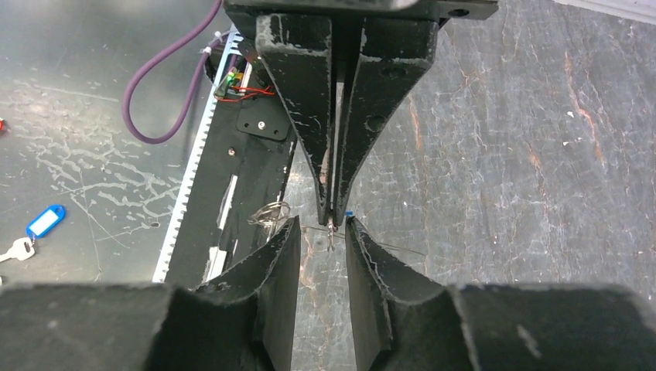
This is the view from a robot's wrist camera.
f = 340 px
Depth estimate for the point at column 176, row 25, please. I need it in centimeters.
47

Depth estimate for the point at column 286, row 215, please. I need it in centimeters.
43

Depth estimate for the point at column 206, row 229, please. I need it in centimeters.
42

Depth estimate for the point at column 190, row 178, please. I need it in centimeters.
43

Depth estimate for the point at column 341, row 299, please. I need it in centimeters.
42

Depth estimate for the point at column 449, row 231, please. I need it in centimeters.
45

